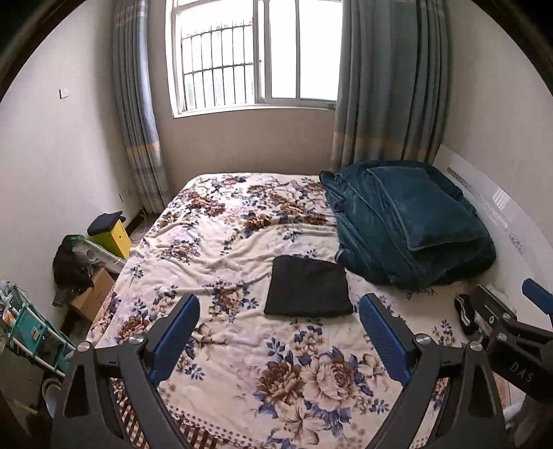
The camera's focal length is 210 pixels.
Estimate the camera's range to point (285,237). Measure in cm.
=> 96.9
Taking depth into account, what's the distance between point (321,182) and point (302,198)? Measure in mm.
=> 240
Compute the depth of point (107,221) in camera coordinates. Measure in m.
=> 1.212
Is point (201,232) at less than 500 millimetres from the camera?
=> No
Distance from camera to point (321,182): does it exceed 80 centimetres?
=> Yes
